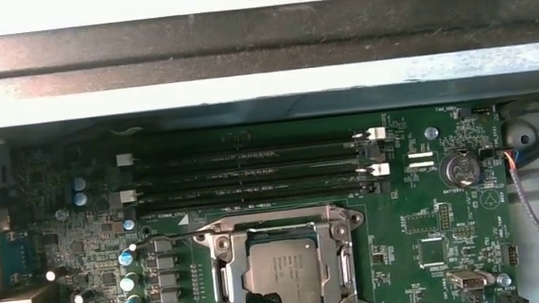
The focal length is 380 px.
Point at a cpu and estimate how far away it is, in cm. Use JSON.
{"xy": [283, 266], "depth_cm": 21.7}
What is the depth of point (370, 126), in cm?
22.6
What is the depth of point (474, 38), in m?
0.077
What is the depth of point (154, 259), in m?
0.224
